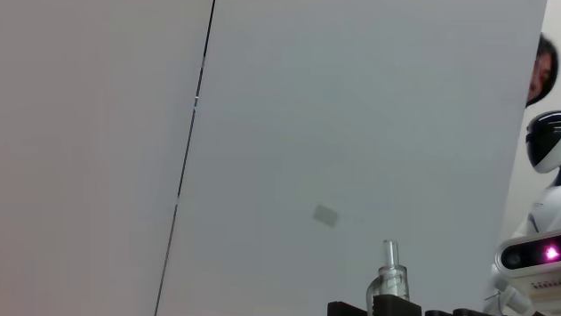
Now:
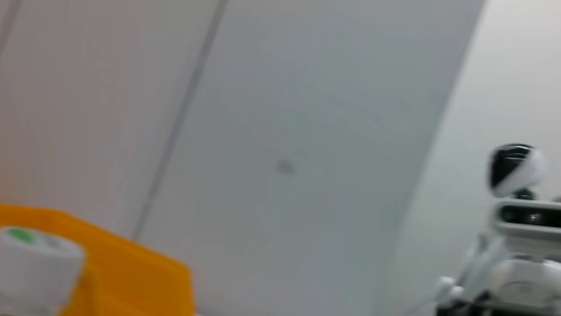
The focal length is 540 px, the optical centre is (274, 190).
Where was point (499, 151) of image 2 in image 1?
[537, 122]
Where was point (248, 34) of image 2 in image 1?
[254, 53]
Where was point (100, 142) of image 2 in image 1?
[85, 237]
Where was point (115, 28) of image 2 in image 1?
[80, 87]
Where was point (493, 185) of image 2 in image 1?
[537, 163]
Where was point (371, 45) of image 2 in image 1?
[414, 47]
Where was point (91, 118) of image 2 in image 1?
[67, 213]
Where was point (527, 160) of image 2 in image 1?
out of view
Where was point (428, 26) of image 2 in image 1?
[486, 12]
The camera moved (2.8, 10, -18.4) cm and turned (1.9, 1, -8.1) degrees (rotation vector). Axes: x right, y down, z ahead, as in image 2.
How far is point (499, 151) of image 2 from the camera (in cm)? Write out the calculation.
Match in image 1: (537, 122)
Lens distortion: small
With the camera's turn undone = (537, 122) rotated by (-1.9, -1, 8.1) degrees = (530, 177)
Shift in x = 530 - 499 = 31 px
Pixels from centre = 530 - 274 = 256 px
Depth = (focal length * move right - pixels from centre * move ahead) / shift = (540 * 2.8 - 256 * (-18.4)) / 31 = (1512 - (-4710.4)) / 31 = 6222.4 / 31 = 200.7 cm
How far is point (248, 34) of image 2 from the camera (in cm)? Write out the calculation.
Match in image 1: (254, 53)
Lens distortion: small
With the camera's turn undone = (254, 53) rotated by (-1.9, -1, 8.1) degrees = (263, 70)
Shift in y = 70 - 34 = 36 px
Pixels from centre = 70 - 190 = -120 px
Depth = (focal length * move down - pixels from centre * move ahead) / shift = (540 * 10 - (-120) * (-18.4)) / 36 = (5400 - 2208) / 36 = 3192 / 36 = 88.7 cm
